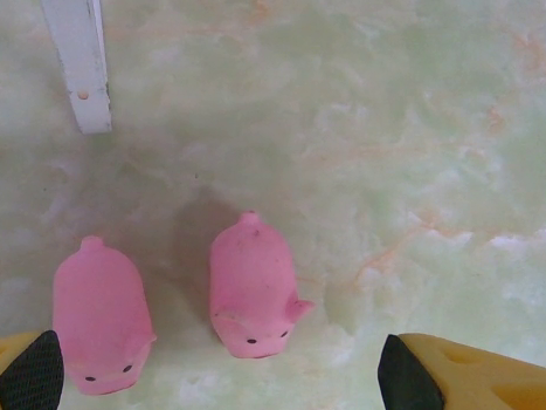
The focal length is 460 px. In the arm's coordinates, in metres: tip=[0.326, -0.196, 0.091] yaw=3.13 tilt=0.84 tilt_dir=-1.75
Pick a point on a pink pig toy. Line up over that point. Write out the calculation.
Pink pig toy: at (102, 316)
Spot straight below the gripper: (183, 328)
Error right in the image: about -0.028 m
Error up in the image: about 0.003 m
Image right, in the arm's axes = (cos(yaw), sin(yaw)) = (cos(3.13), sin(3.13)) = (-1.000, 0.012)
Image up, in the arm's axes = (-sin(yaw), cos(yaw)) = (-0.012, -1.000)
Move = error right * image right + error up * image up = -0.028 * (-1.000, 0.012) + 0.003 * (-0.012, -1.000) = (0.028, -0.003) m
Target = tip + move = (0.326, -0.196) + (0.028, -0.003) = (0.354, -0.199) m
Distance to move = sqrt(0.028^2 + (-0.003)^2) = 0.028 m
Lined up before moving (within 0.02 m)? 0.028 >= 0.02, so no
